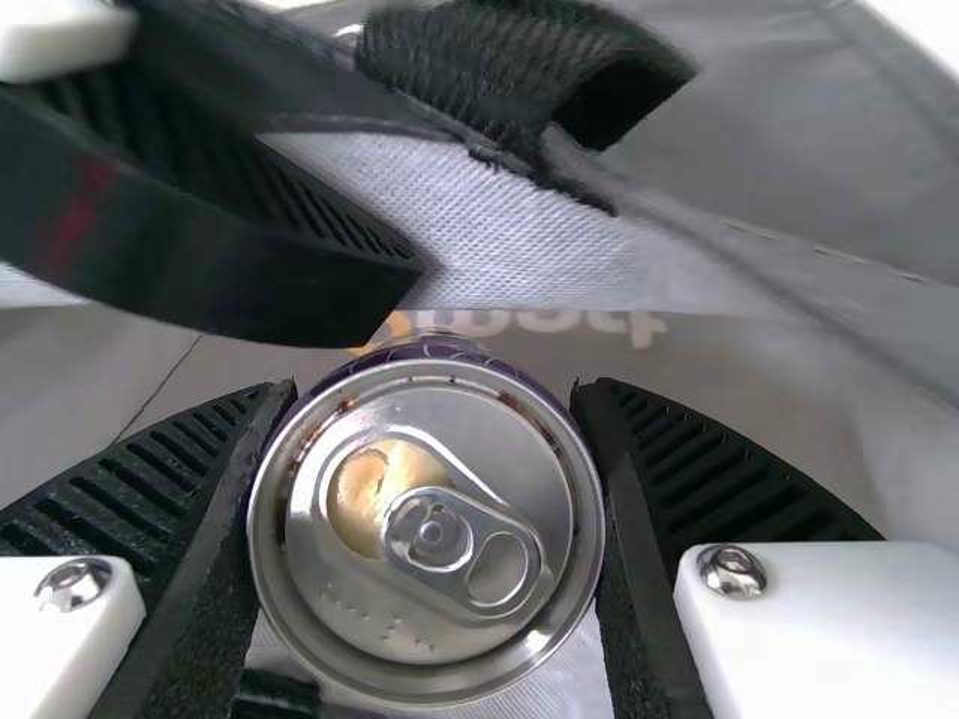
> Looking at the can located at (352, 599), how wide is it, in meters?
0.055 meters, roughly.
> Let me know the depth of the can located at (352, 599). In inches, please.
About 3.6 inches from the camera.
